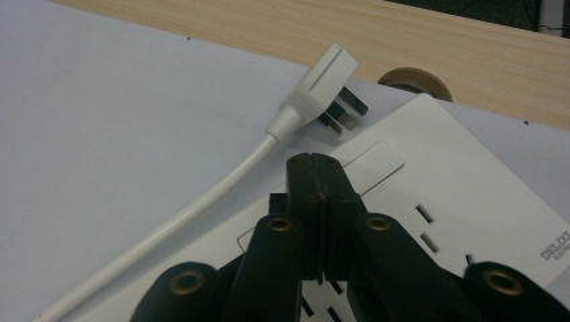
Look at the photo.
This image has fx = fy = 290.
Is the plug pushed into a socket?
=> No, the plug is lying loose with its prongs exposed.
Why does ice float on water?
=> Ice floats because water expands as it freezes, making ice less dense than liquid water.
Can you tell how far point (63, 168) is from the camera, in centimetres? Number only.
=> 15.1
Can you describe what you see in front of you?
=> My black gripper is in front of a white power strip lying on a pale sheet over a light wooden table. A white plug with a thick white cable lies beside the strip, and there is a round hole in the wood behind it.
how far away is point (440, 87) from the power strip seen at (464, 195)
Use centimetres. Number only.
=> 10.6
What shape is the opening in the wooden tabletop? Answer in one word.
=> Round
